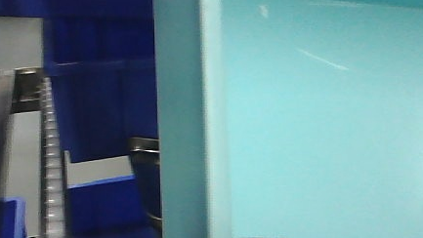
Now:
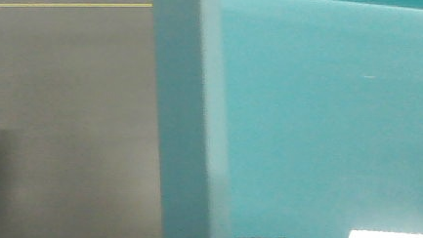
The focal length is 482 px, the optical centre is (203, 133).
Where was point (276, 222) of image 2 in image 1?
[277, 218]
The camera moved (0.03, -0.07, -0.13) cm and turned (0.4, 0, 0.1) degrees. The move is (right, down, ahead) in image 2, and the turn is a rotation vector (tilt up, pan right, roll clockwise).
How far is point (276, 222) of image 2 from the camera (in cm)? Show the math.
In image 1: (277, 218)
Lens distortion: small
Corrected for the turn = (277, 218) rotated by (-0.4, 0, -0.1) degrees = (277, 221)
Parallax in x = 277 − 276 = 1 px, too small to triangulate
Estimated depth ≈ 19.8 cm
